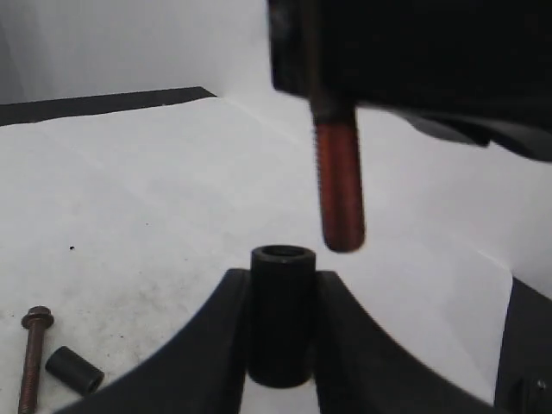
Question: When you look at this photo, can you tell me which of the two, the black sleeve at (282, 320) or the spot at (305, 123), is positioned farther away from the camera that took it?
A) the black sleeve at (282, 320)
B) the spot at (305, 123)
Answer: B) the spot at (305, 123)

Question: When you look at this photo, can you tell me which of the two, the spot at (34, 314) or the spot at (474, 265), is positioned farther away from the camera that took it?
A) the spot at (474, 265)
B) the spot at (34, 314)
Answer: A) the spot at (474, 265)

Question: When you look at this photo, can you tell me which of the two, the spot at (60, 351) or the spot at (205, 187), is positioned farther away from the camera that took it?
A) the spot at (205, 187)
B) the spot at (60, 351)
Answer: A) the spot at (205, 187)

Question: When you look at this photo, can you tell me which of the two, the spot at (141, 165) or the spot at (392, 163), is positioned farther away from the camera that took it?
A) the spot at (392, 163)
B) the spot at (141, 165)
Answer: A) the spot at (392, 163)

